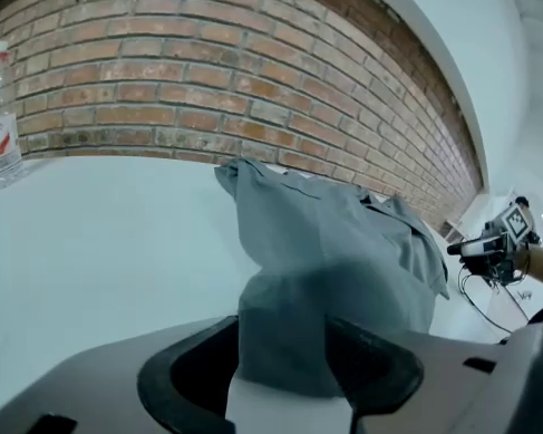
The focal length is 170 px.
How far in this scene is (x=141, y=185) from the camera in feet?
0.857

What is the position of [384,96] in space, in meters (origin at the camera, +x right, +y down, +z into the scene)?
(0.409, -0.467, 0.491)

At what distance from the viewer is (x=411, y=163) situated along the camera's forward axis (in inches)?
28.40

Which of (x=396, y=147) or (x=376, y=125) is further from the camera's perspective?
(x=396, y=147)

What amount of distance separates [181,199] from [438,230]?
2.428 metres

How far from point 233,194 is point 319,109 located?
41.3cm

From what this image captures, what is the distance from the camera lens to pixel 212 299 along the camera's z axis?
13.9 cm

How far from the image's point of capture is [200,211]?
24.6 cm

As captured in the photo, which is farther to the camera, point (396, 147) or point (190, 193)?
point (396, 147)

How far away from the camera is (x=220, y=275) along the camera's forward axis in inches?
6.49

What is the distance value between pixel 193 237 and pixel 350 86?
2.073 feet

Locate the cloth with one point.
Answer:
(323,256)

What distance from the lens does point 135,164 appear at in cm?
32.5

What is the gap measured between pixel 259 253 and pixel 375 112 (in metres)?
0.681

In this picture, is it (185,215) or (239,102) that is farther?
(239,102)

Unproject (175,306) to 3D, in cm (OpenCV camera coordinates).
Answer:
(-8.5, 7.6, 12.4)

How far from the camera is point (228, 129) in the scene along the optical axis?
0.457m

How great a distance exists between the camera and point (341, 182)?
0.678 m
